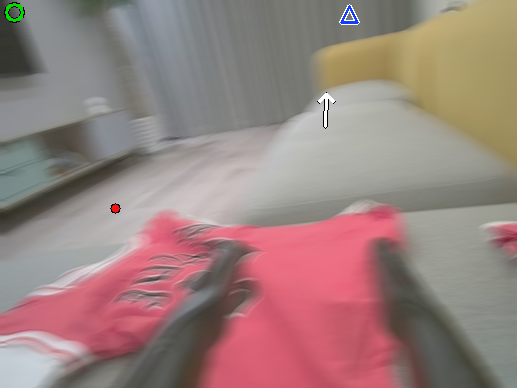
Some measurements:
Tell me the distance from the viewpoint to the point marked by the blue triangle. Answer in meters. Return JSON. {"result_m": 3.18}
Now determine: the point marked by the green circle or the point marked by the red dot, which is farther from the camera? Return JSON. {"result": "point marked by the green circle"}
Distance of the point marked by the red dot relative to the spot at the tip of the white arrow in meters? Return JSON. {"result_m": 1.55}
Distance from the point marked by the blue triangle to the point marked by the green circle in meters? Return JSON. {"result_m": 2.73}
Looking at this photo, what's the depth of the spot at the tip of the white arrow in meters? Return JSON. {"result_m": 2.26}
